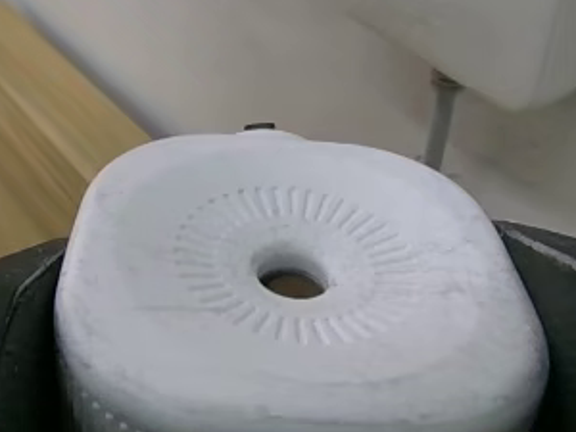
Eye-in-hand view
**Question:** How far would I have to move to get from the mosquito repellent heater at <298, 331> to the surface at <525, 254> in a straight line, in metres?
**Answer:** 0.03 metres

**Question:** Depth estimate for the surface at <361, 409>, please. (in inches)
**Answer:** 3 inches

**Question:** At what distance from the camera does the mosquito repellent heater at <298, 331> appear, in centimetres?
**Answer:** 8 centimetres

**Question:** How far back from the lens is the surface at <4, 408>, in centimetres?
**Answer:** 7 centimetres

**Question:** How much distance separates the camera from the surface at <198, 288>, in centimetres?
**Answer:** 8 centimetres

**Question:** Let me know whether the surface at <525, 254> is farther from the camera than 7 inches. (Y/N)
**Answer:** N

